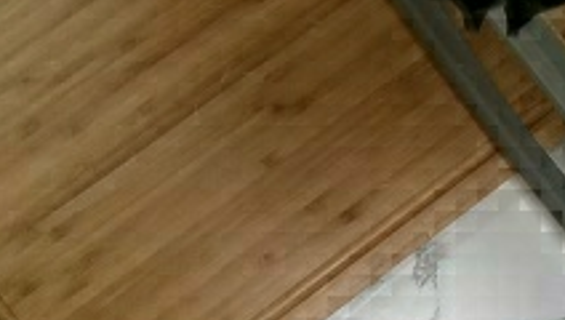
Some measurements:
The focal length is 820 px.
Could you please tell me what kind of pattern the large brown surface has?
Wood grain with darker streaks
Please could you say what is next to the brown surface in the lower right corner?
A whitish surface with some grey markings is next to it.
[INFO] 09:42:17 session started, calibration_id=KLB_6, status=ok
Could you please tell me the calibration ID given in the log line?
The calibration ID is KLB_6.
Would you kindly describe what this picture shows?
A close, slightly blurry view shows a brown wooden board with a groove near its edge, a whitish surface at the lower right, and grey bars with something black at the upper right.
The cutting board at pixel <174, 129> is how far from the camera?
~46cm.
